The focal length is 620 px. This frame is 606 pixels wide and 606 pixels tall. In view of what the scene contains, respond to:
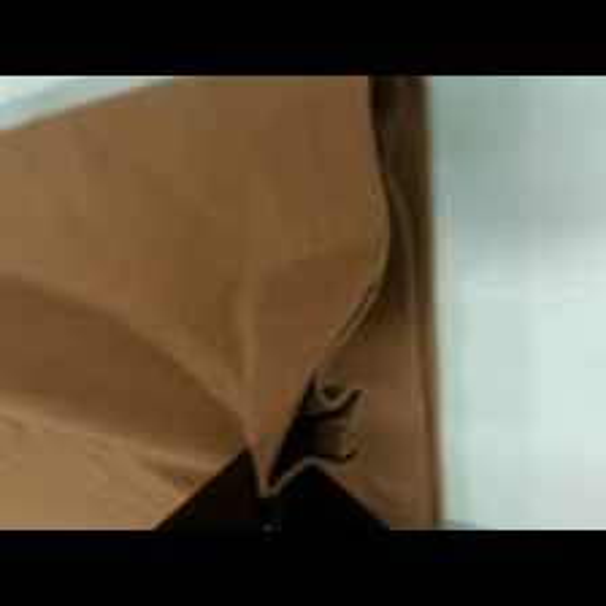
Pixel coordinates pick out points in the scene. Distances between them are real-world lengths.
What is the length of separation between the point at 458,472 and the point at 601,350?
0.213ft

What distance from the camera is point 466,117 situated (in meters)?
0.160

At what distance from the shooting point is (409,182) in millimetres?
175

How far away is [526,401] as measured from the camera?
0.601 feet

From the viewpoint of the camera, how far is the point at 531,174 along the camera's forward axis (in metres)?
0.156

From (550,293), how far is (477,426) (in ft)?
0.167

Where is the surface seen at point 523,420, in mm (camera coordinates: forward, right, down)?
(186, 78, 25)

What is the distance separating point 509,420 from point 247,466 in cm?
8.3

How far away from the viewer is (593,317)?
162 millimetres

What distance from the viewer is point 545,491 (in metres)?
0.192

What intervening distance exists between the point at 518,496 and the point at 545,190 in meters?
0.098

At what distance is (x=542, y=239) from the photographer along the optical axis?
6.35 inches

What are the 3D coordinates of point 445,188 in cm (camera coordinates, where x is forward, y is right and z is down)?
(17.0, 5.0, -4.1)

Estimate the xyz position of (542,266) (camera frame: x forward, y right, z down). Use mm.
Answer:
(164, 74, -19)

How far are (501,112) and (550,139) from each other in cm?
1.4

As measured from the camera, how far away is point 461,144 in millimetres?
163

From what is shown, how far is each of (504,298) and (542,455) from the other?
0.169ft

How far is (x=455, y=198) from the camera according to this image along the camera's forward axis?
0.170 metres
